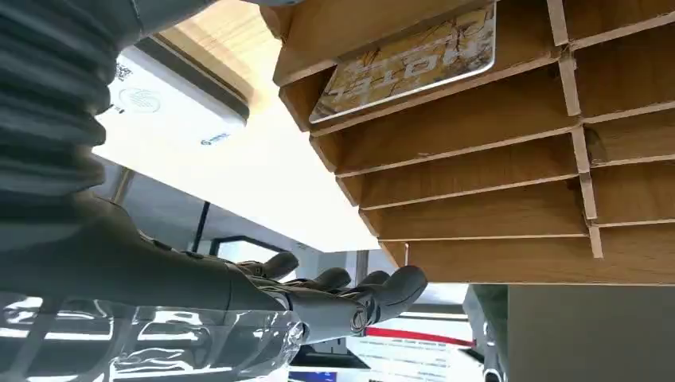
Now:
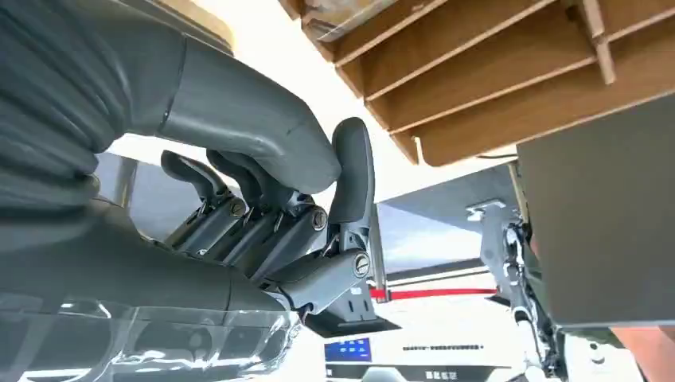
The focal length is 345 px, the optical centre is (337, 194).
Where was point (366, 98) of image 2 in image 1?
[361, 207]
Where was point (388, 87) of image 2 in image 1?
[384, 205]
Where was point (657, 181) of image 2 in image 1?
[636, 330]
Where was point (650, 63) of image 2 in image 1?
[639, 249]
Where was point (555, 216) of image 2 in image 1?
[531, 336]
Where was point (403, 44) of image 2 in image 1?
[408, 169]
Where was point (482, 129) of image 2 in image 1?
[470, 259]
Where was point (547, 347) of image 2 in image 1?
out of view
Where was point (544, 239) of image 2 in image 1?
[517, 357]
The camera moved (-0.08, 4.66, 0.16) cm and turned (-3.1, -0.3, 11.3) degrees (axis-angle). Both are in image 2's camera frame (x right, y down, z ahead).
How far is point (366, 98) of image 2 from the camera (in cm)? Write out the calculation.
Same point in image 1: (361, 207)
Lens distortion: small
With the camera's turn undone = (361, 207) rotated by (3.1, 0.3, -11.3) degrees = (363, 183)
Disparity in y = 183 − 98 = 85 px
Pixels from centre = 183 − 194 = -11 px
Depth = (focal length × move down − pixels from centre × move ahead) / disparity = (345 × 4.66 − (-11) × 0.16) / 85 = (1607.7 − (-1.76)) / 85 = 1609.46 / 85 = 18.9 cm
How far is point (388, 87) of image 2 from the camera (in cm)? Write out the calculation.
Same point in image 1: (384, 205)
Lens distortion: small
With the camera's turn undone = (384, 205) rotated by (3.1, 0.3, -11.3) degrees = (385, 177)
Disparity in y = 177 − 87 = 90 px
Pixels from centre = 177 − 194 = -17 px
Depth = (focal length × move down − pixels from centre × move ahead) / disparity = (345 × 4.66 − (-17) × 0.16) / 90 = (1607.7 − (-2.72)) / 90 = 1610.42 / 90 = 17.9 cm
